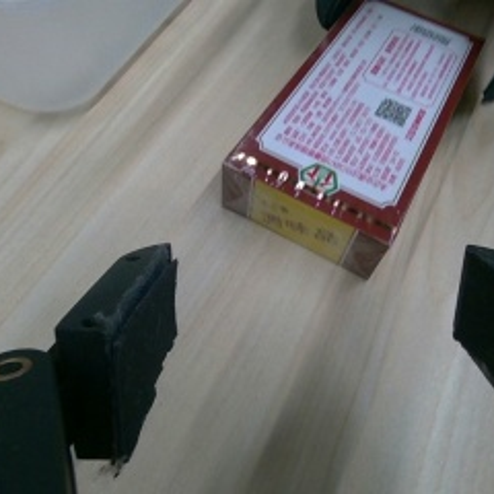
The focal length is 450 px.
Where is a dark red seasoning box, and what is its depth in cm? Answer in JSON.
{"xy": [324, 167], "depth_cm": 14.6}
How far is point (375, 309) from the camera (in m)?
0.149
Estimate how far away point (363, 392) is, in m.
0.135
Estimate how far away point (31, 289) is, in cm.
14.0
